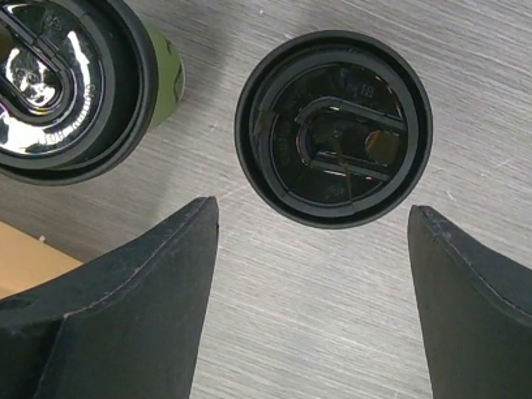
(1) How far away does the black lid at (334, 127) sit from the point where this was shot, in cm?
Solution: 22.3
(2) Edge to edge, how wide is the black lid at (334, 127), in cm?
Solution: 8.8
